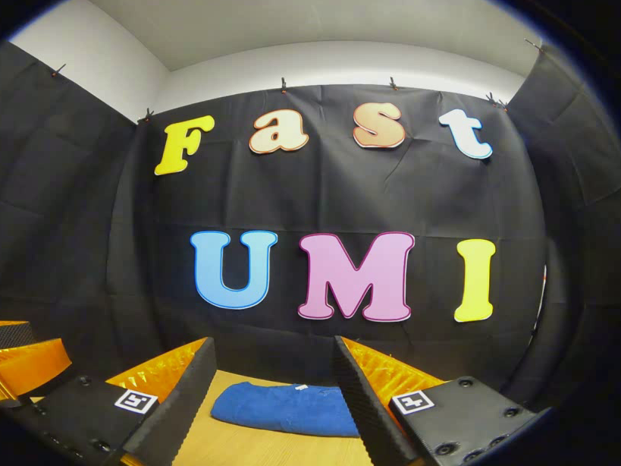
The photo places the spot at pixel <328, 263> at a depth of 736 millimeters.
The spot at pixel <265, 180> lies at roughly 869 millimeters from the camera.
Looking through the camera, the spot at pixel <399, 260> is about 701 millimeters away.
